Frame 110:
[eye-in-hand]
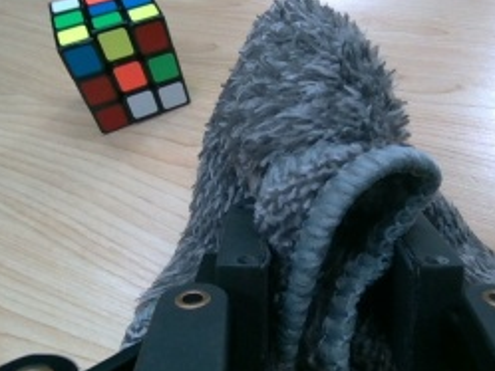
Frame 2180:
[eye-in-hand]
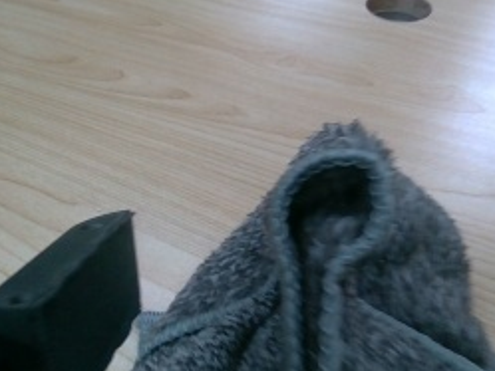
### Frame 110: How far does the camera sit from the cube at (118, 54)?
23.6 cm

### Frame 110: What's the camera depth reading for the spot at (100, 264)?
19.7 cm

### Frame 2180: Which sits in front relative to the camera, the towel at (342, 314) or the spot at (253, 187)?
the towel at (342, 314)

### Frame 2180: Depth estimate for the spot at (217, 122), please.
25.0 cm

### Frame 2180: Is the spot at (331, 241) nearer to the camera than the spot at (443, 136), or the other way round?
the spot at (331, 241)

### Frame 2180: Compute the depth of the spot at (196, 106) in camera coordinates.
26.1 cm

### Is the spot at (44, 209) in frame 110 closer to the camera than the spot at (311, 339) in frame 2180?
no

